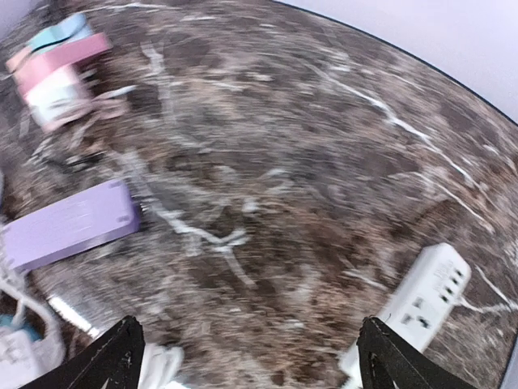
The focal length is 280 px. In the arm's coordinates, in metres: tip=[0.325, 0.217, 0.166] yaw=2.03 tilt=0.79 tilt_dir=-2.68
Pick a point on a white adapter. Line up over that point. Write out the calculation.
White adapter: pixel (422, 303)
Where the gripper would land: (253, 308)
Offset right in the picture ≈ 0.156 m
Offset up in the picture ≈ -0.007 m
Picture right, in the arm's axes = (cos(yaw), sin(yaw)) = (cos(2.03), sin(2.03)) = (-0.443, 0.896)
Picture up, in the arm's axes = (-sin(yaw), cos(yaw)) = (-0.896, -0.443)
Move = offset right · picture right + offset up · picture up = 0.156 · (-0.443, 0.896) + (-0.007) · (-0.896, -0.443) = (-0.063, 0.143) m
Target = tip + move = (0.325, 0.217) + (-0.063, 0.143) = (0.262, 0.360) m
Distance to move = √((-0.063)² + 0.143²) = 0.156 m
Lined up to begin with (within 0.02 m)? 0.156 ≥ 0.02, so no
